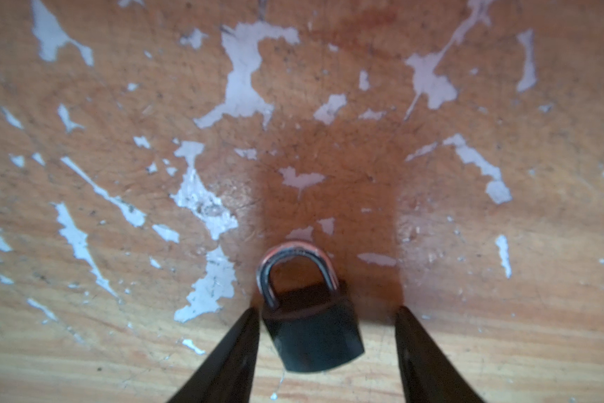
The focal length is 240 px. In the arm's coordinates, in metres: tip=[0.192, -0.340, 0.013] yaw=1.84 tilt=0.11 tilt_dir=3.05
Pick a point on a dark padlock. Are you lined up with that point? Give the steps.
Dark padlock: pixel (309, 317)
Where the gripper would land: (323, 320)
Error right in the picture ≈ -0.005 m
Error up in the picture ≈ 0.012 m
Picture right, in the arm's axes = (cos(yaw), sin(yaw)) = (cos(1.84), sin(1.84)) = (-0.266, 0.964)
Picture up, in the arm's axes = (-sin(yaw), cos(yaw)) = (-0.964, -0.266)
Move = error right × picture right + error up × picture up = -0.005 × (-0.266, 0.964) + 0.012 × (-0.964, -0.266) = (-0.010, -0.008) m
Goal = tip + move = (0.192, -0.340) + (-0.010, -0.008) = (0.182, -0.348) m
Length of the move = √((-0.010)² + (-0.008)²) = 0.013 m
Lined up (within 0.02 m)? 0.013 < 0.02, so yes
